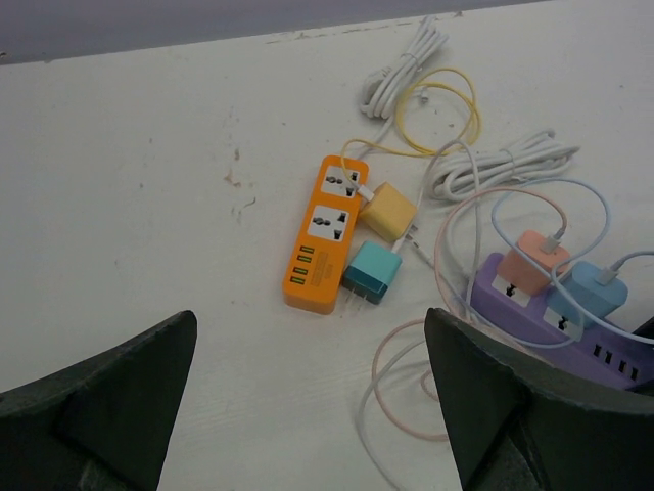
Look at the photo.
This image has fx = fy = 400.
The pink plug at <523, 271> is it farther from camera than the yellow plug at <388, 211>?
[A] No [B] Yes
A
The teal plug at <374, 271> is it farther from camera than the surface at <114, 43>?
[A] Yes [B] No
B
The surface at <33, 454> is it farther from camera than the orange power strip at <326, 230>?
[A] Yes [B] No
B
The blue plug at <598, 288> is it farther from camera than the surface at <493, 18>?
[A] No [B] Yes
A
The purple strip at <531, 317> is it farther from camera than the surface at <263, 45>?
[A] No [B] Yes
A
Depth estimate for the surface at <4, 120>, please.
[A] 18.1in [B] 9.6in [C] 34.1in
A
